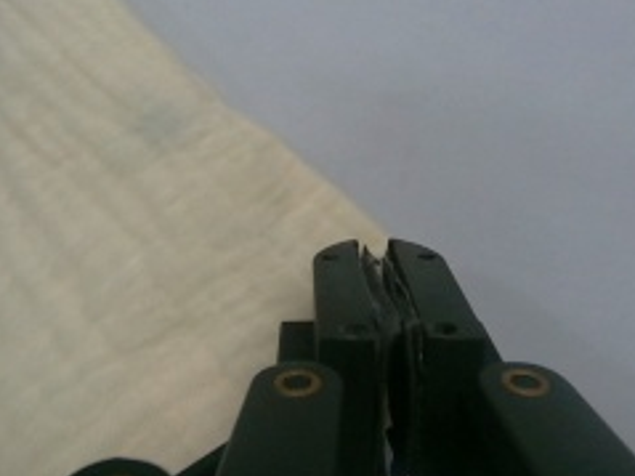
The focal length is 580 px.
The distance between the lens and the surface at [596, 115] is 5.5 inches.
The photo places the surface at [150, 128] at a depth of 5.7 inches.
Relative to the camera, the surface at [59, 22] sits at a depth of 6.7 inches.
When the surface at [407, 179] and the surface at [67, 450] are compared by camera distance, the farther is the surface at [407, 179].
The surface at [476, 245] is at a depth of 4.9 inches.
Taking depth into account, the surface at [67, 450] and the surface at [150, 128] are 3.2 inches apart.
From where the picture was taken, the surface at [1, 227] is about 4.8 inches away.
